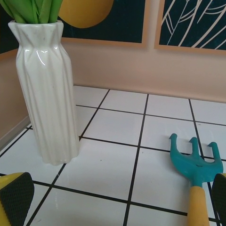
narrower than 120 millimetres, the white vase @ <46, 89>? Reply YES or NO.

YES

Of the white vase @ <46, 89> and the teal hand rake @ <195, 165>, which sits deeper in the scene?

the teal hand rake

